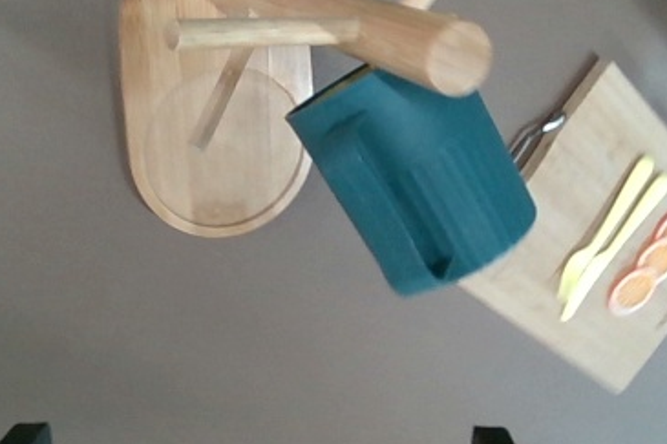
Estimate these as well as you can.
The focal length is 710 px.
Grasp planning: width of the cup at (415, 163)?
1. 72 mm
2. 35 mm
1. 72 mm
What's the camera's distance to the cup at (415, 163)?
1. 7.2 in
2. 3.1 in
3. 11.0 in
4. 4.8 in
3. 11.0 in
